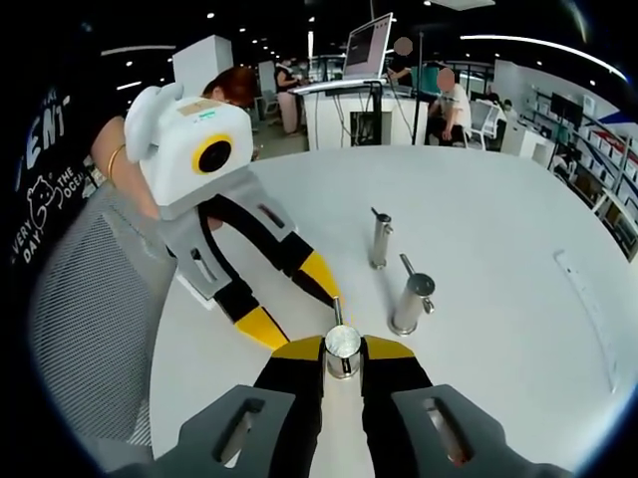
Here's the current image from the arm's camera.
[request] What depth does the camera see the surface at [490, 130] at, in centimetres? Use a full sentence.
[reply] From the viewpoint of this photo, the surface at [490, 130] is 215.9 cm away.
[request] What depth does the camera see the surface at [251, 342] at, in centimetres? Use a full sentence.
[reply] From the viewpoint of this photo, the surface at [251, 342] is 16.6 cm away.
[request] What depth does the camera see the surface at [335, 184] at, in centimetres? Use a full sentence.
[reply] From the viewpoint of this photo, the surface at [335, 184] is 35.4 cm away.
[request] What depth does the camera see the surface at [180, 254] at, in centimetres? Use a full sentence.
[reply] From the viewpoint of this photo, the surface at [180, 254] is 11.0 cm away.
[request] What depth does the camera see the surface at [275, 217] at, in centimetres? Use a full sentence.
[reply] From the viewpoint of this photo, the surface at [275, 217] is 15.6 cm away.
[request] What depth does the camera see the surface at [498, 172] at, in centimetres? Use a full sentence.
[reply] From the viewpoint of this photo, the surface at [498, 172] is 40.5 cm away.
